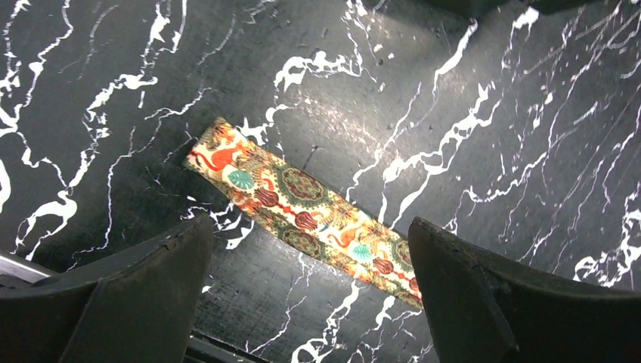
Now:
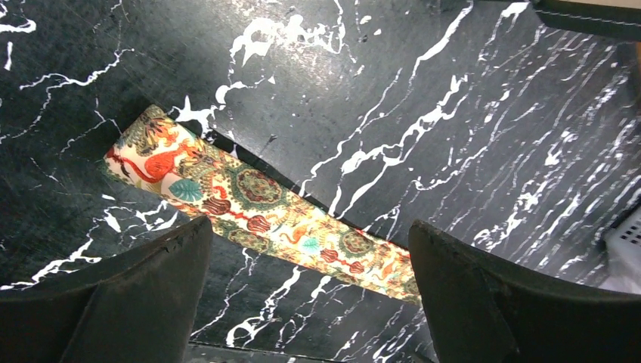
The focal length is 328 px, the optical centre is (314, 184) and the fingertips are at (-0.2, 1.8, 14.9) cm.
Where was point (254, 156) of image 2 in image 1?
[300, 165]
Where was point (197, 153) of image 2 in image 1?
[250, 152]
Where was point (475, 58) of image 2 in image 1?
[497, 67]
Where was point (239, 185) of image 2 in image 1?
[285, 181]
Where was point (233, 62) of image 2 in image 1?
[277, 90]
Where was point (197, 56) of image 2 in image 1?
[251, 88]
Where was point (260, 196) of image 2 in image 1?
[304, 192]
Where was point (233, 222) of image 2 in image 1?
[282, 216]
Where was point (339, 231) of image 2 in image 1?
[390, 239]
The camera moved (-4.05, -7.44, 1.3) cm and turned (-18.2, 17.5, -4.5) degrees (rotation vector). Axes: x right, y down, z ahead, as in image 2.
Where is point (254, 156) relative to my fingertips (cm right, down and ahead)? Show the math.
Match in image 1: (300, 165)
Lens distortion: small
With the camera's turn undone = (300, 165) rotated by (18.2, -17.5, 4.5) degrees = (195, 43)
Shift in y = 43 - 156 = -113 px
Pixels from centre = 43 - 184 = -141 px
Depth = (focal length * move down - pixels from centre * move ahead) / shift = (328 * (-7.44) - (-141) * 1.3) / (-113) = (-2440.32 - (-183.3)) / (-113) = -2257.02 / (-113) = 20.0 cm
Right of the camera = (x - centre x) * depth / focal length = (254 - 314) * 20.0 / 328 = -3.7 cm
Down from the camera = (y - centre y) * depth / focal length = (156 - 184) * 20.0 / 328 = -1.7 cm
From the fingertips = (right, down, depth) - fingertips = (-3.7, -1.7, 20.0) - (-0.2, 1.8, 14.9) = (-3.5, -3.5, 5.1) cm
If I closed now, would that point be between the fingertips? no
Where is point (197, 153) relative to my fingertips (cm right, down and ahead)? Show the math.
Match in image 1: (250, 152)
Lens distortion: small
With the camera's turn undone = (250, 152) rotated by (18.2, -17.5, 4.5) degrees = (130, 16)
Shift in y = 16 - 153 = -137 px
Pixels from centre = 16 - 184 = -168 px
Depth = (focal length * move down - pixels from centre * move ahead) / shift = (328 * (-7.44) - (-168) * 1.3) / (-137) = (-2440.32 - (-218.4)) / (-137) = -2221.92 / (-137) = 16.2 cm
Right of the camera = (x - centre x) * depth / focal length = (197 - 314) * 16.2 / 328 = -5.8 cm
Down from the camera = (y - centre y) * depth / focal length = (153 - 184) * 16.2 / 328 = -1.5 cm
From the fingertips = (right, down, depth) - fingertips = (-5.8, -1.5, 16.2) - (-0.2, 1.8, 14.9) = (-5.6, -3.3, 1.3) cm
If I closed now, would that point be between the fingertips? no
